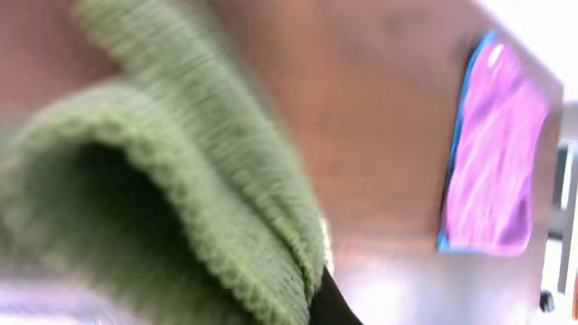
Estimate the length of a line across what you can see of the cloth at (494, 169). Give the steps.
Actual size ≈ 33.9 cm
Edges: (483, 252), (512, 47)
Apparent size = sqrt((512 - 483)^2 + (252 - 47)^2) = 207 px
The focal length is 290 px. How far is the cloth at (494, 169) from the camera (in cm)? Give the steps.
Depth = focal length * actual size / apparent size = 290 * 33.9 / 207 = 47.5 cm
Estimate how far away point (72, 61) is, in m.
0.149
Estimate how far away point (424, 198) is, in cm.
36.5
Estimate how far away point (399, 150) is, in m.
0.324
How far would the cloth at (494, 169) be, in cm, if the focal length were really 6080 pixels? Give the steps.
Depth = focal length * actual size / apparent size = 6080 * 33.9 / 207 = 995.7 cm
